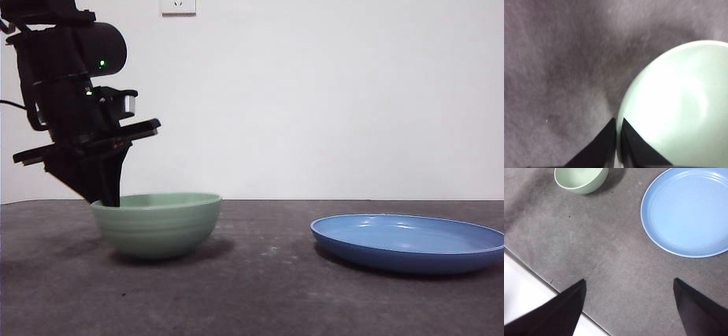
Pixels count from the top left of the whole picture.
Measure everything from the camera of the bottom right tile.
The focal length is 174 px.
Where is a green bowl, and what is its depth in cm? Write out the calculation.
Location: (582, 171)
Edge pixels: (554, 172), (608, 172)
Span in the image = 608 - 554 = 54 px
Actual span ≈ 12.5 cm
Distance from the camera = focal length × actual span / span in the image = 174 × 12.5 / 54 = 40.3 cm
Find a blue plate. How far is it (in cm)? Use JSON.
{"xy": [695, 208], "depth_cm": 34.5}
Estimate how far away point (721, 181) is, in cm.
34.6
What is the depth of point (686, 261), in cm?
31.8
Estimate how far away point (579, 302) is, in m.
0.11
